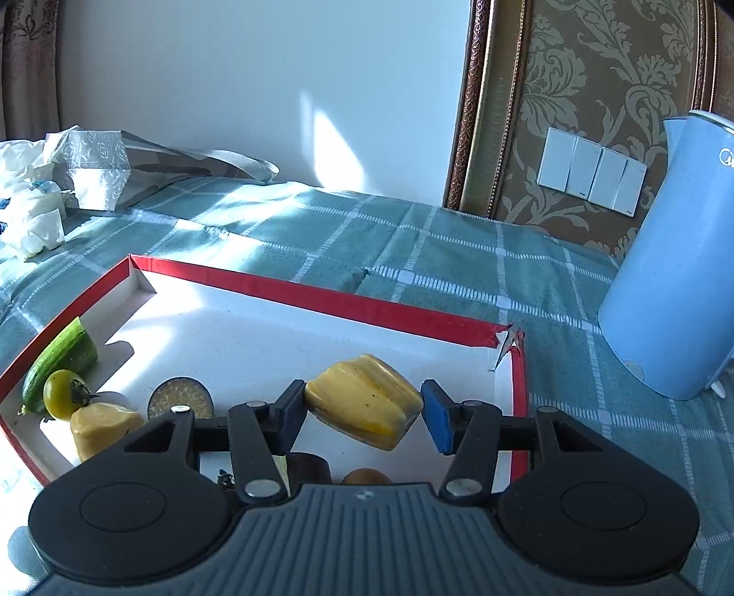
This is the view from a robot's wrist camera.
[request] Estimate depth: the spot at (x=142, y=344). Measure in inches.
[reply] Approximately 8 inches.
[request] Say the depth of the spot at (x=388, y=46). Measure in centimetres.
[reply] Approximately 44 centimetres.
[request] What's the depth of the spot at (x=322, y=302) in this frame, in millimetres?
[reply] Approximately 228 millimetres.
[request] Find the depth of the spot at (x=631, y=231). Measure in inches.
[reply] Approximately 16 inches.
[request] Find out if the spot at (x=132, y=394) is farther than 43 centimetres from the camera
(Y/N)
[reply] N.
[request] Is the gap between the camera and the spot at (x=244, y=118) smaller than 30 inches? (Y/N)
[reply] Y.
